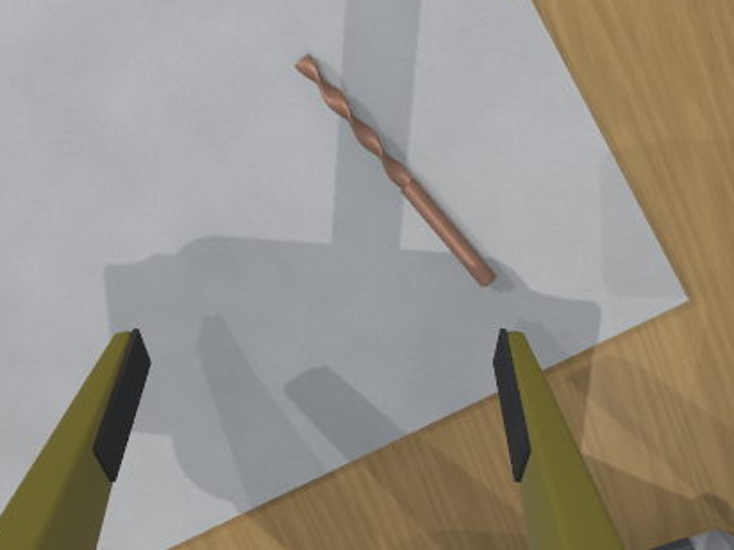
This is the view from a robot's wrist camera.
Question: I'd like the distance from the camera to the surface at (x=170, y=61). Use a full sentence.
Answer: The camera sees the surface at (x=170, y=61) at a depth of 149mm.

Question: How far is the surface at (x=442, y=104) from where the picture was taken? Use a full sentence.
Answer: In this image, the depth of the surface at (x=442, y=104) is roughly 144mm.

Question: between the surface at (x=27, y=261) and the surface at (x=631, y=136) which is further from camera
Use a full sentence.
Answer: Measured from the camera, the farther of the surface at (x=27, y=261) and the surface at (x=631, y=136) is the surface at (x=27, y=261).

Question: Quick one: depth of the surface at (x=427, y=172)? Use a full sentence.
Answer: Judging by eye, the surface at (x=427, y=172) is 148mm from the camera.

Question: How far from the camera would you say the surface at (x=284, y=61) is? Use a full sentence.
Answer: The depth of the surface at (x=284, y=61) is 146mm.

